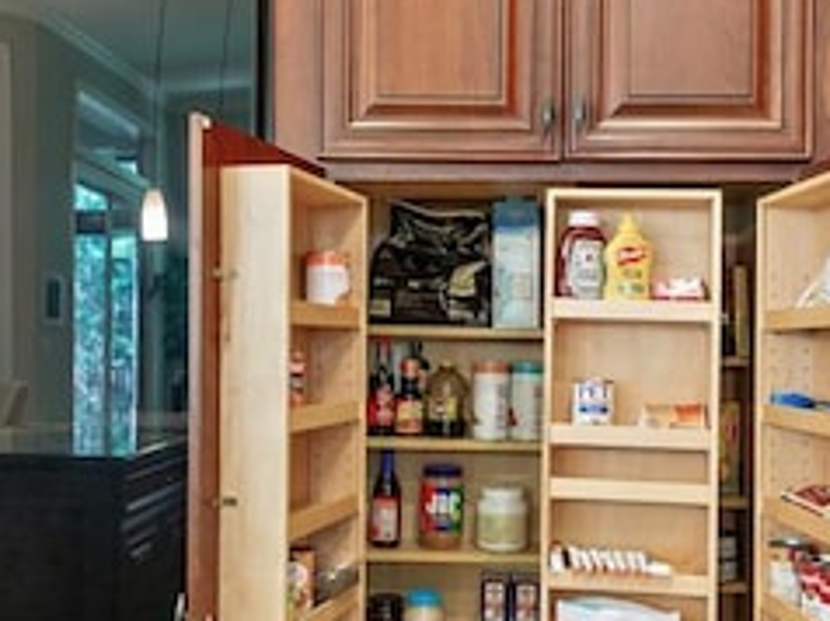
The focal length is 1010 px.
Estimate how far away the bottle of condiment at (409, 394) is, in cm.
229.9
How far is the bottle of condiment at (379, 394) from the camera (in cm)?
228.3
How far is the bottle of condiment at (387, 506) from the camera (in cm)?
228.7
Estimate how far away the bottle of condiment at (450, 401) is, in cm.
232.2
